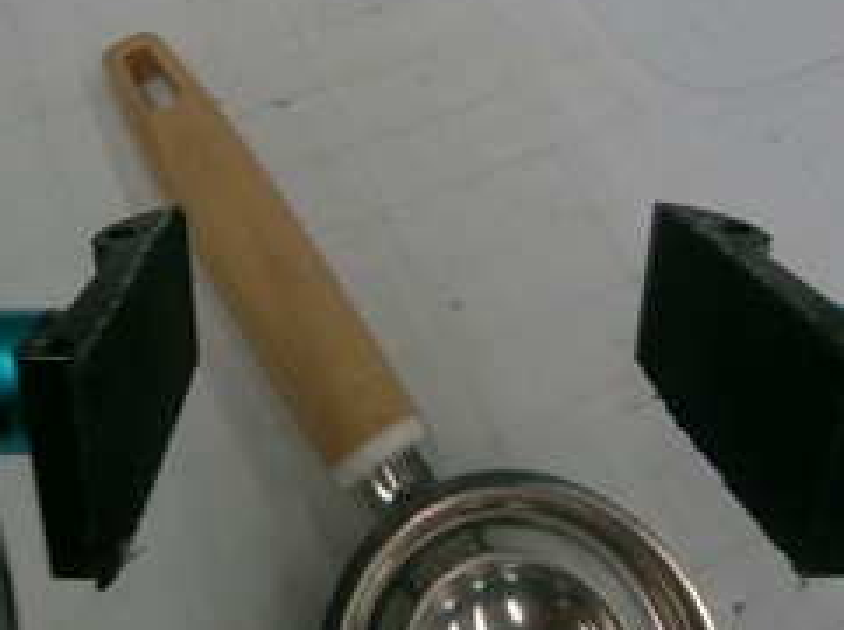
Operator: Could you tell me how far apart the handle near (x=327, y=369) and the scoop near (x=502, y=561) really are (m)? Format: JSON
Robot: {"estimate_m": 0.049}
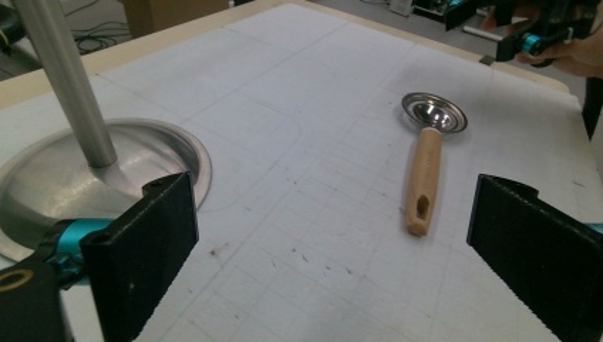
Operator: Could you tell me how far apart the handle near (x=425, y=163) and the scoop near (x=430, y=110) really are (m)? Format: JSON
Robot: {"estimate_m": 0.108}
